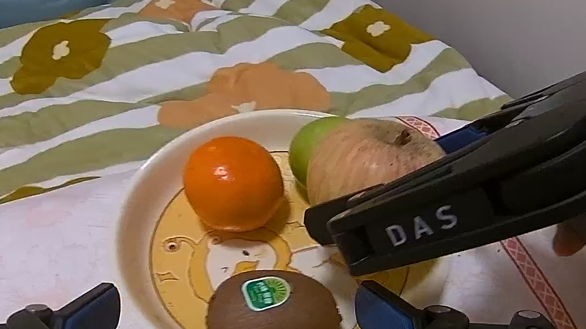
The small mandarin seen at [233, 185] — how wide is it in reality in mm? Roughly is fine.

59

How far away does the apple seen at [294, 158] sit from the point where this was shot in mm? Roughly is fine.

260

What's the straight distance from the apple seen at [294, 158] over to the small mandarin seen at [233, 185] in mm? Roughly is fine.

50

